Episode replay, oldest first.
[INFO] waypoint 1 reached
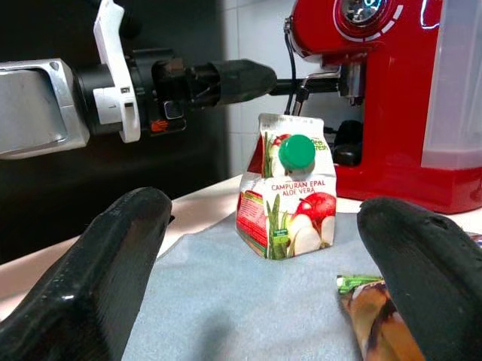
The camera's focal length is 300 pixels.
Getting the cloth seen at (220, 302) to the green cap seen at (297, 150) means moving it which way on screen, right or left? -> Right.
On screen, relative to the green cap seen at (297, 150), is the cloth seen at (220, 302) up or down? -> Down.
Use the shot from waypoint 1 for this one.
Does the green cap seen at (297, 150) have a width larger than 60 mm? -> Nope.
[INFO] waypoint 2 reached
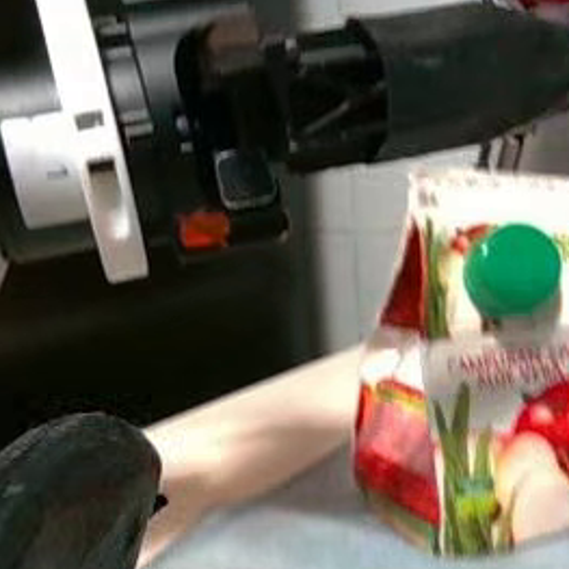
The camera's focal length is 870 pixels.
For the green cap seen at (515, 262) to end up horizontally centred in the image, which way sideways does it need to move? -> Left.
